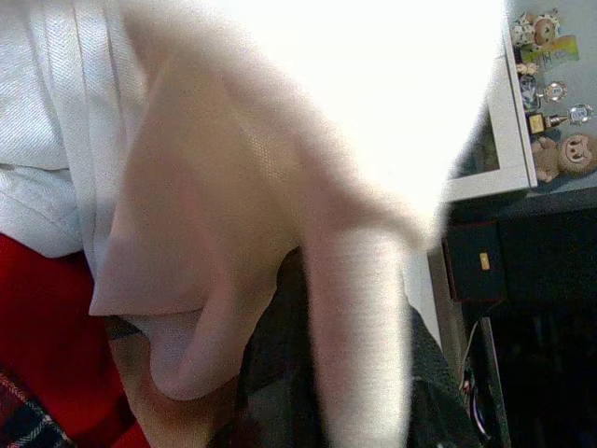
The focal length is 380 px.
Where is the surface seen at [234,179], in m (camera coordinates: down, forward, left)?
(-0.008, 0.073, 0.012)

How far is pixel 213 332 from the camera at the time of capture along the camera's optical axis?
91mm

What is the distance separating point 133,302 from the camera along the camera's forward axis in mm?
109

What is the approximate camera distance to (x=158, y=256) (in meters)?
0.095

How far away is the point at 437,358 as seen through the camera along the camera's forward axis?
0.235ft

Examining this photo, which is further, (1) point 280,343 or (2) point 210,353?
(2) point 210,353

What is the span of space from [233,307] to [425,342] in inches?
1.68

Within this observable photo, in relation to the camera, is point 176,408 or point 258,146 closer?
point 258,146

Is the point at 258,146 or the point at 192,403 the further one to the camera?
the point at 192,403

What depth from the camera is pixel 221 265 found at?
0.086 metres

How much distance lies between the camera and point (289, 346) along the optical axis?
6.2 centimetres

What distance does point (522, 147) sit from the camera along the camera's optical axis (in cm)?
100.9

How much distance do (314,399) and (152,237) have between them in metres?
0.056

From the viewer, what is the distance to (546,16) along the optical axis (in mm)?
1242

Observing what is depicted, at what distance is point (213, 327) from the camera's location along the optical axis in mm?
91

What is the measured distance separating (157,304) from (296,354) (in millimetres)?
63

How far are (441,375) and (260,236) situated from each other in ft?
0.144

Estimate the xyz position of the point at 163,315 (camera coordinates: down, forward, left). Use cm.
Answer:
(2.9, 11.2, 4.0)

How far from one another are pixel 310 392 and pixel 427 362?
0.076 feet

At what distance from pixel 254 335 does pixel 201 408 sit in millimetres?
46

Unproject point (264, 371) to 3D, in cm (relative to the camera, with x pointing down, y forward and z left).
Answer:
(2.5, 6.1, 0.6)
